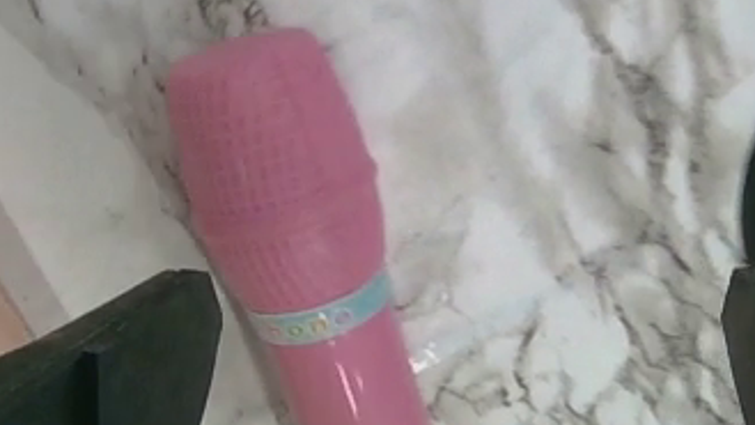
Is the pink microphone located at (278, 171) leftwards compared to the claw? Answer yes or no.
Yes.
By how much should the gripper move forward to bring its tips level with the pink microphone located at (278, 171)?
Approximately 0.05m.
